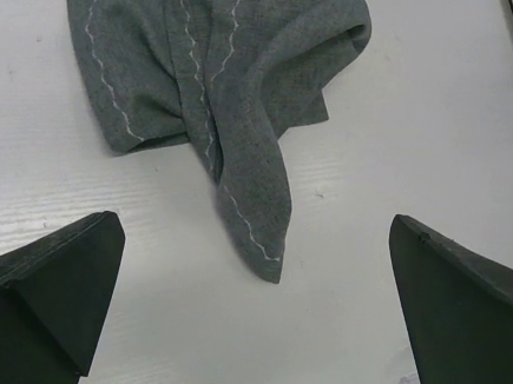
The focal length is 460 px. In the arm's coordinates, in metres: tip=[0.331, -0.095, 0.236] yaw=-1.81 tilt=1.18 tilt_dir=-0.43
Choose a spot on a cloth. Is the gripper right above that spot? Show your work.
Cloth: at (214, 30)
Going straight down, the gripper lands at: (139, 256)
Error right in the picture ≈ 0.042 m
Error up in the picture ≈ 0.185 m
Picture right, in the arm's axes = (cos(yaw), sin(yaw)) = (cos(-1.81), sin(-1.81)) = (-0.237, -0.972)
Picture up, in the arm's axes = (-sin(yaw), cos(yaw)) = (0.972, -0.237)
Move = error right × picture right + error up × picture up = 0.042 × (-0.237, -0.972) + 0.185 × (0.972, -0.237) = (0.170, -0.085) m
New position = tip + move = (0.331, -0.095) + (0.170, -0.085) = (0.501, -0.180) m
Distance to move = √(0.170² + (-0.085)²) = 0.190 m
Lined up (within 0.02 m)? 0.190 ≥ 0.02, so no
